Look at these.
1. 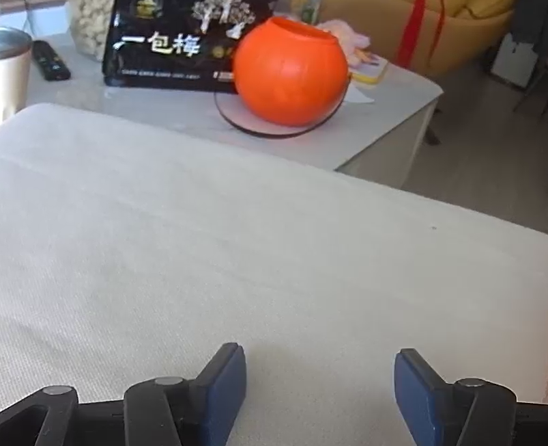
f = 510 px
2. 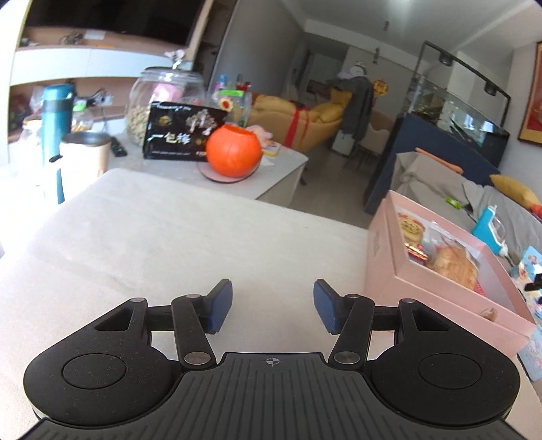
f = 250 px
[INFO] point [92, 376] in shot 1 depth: 15.3 cm.
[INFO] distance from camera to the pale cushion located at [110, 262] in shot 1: 20.1 cm.
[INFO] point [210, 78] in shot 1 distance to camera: 72.3 cm.
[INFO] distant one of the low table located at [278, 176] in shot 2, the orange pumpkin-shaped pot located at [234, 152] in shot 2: The low table.
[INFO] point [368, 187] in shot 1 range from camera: 30.5 cm.
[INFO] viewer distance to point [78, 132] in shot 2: 31.6 cm.
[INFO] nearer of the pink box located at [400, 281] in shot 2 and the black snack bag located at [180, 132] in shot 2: The pink box.
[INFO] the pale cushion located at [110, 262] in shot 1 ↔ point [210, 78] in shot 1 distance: 56.9 cm.
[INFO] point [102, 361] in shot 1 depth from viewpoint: 15.9 cm.
